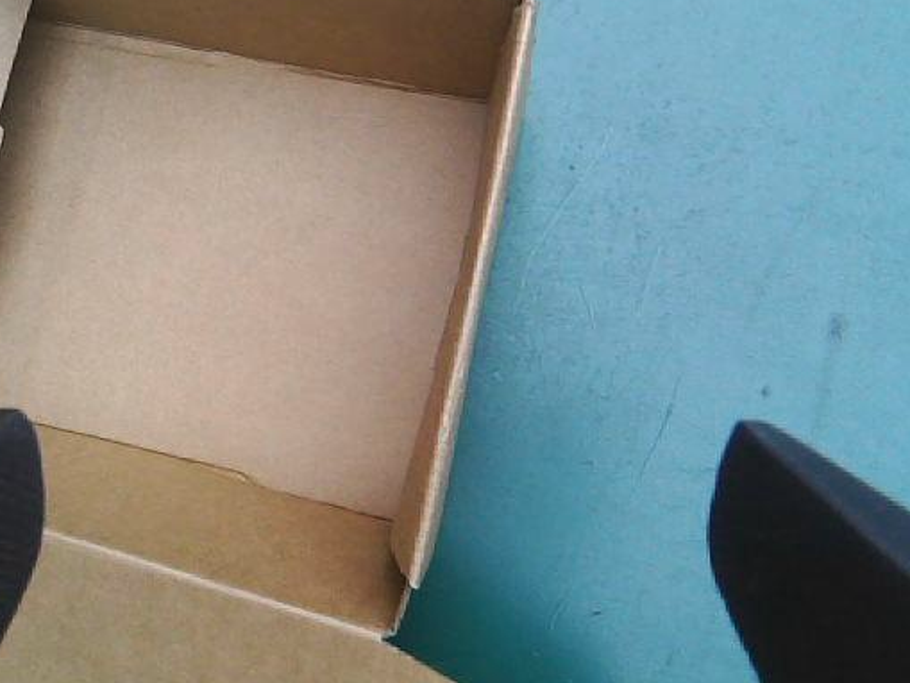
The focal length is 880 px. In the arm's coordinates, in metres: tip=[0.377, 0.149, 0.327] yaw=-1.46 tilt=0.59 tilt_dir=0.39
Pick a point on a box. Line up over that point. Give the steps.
Box: pixel (222, 278)
Going straight down, the gripper lands at: (475, 447)
Offset right in the image ~ -0.108 m
Offset up in the image ~ 0.068 m
Image right, in the arm's axes = (cos(yaw), sin(yaw)) = (cos(-1.46), sin(-1.46)) = (0.111, -0.994)
Image up, in the arm's axes = (-sin(yaw), cos(yaw)) = (0.994, 0.111)
Move = offset right * image right + offset up * image up = -0.108 * (0.111, -0.994) + 0.068 * (0.994, 0.111) = (0.056, 0.115) m
Target = tip + move = (0.377, 0.149) + (0.056, 0.115) = (0.433, 0.264) m
Distance to move = sqrt(0.056**2 + 0.115**2) = 0.128 m
Lined up before moving (within 0.02 m)? 0.128 >= 0.02, so no
